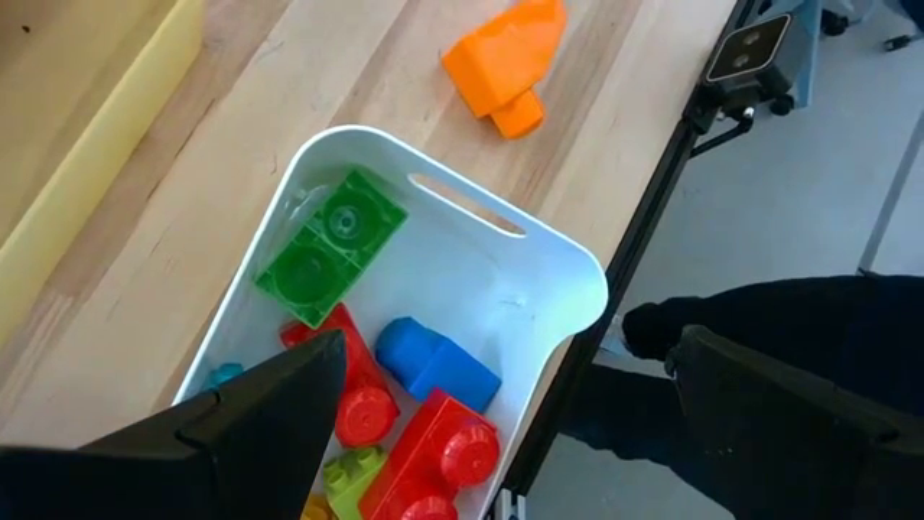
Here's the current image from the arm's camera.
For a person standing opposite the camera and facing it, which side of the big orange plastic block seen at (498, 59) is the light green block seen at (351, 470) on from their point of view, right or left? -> Right
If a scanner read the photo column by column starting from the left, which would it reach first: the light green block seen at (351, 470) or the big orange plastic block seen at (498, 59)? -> The light green block
